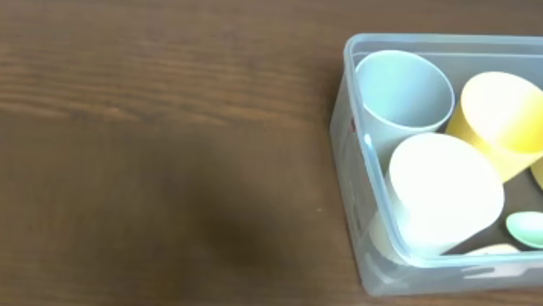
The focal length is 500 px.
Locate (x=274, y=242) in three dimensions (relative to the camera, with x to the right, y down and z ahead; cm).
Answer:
(0.2, 6.9, 37.9)

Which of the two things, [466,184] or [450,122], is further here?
[450,122]

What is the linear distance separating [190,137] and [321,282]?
0.161m

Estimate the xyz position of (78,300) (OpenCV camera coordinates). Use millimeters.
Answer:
(-132, 101, 334)

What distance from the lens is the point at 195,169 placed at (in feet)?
1.324

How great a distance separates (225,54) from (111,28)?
4.43 inches

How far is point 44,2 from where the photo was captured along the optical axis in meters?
0.483

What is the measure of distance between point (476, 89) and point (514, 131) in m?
0.045

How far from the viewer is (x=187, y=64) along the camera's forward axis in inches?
18.28

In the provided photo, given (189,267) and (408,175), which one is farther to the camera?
(189,267)

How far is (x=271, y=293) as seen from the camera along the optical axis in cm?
35.7

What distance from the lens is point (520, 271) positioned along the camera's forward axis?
34.3 cm

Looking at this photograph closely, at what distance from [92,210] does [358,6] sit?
353mm

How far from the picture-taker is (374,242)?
0.319m

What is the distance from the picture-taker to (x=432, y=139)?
0.343 metres

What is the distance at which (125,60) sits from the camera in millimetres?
457

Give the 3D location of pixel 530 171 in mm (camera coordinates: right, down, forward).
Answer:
(236, 17, 450)

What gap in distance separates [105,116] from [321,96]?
195 millimetres

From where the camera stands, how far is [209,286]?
352 millimetres

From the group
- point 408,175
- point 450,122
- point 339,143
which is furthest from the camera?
point 339,143

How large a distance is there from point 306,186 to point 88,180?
17.4cm

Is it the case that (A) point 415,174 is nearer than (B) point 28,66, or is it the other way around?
(A) point 415,174

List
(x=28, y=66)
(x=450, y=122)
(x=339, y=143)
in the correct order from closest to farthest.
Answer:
1. (x=450, y=122)
2. (x=339, y=143)
3. (x=28, y=66)
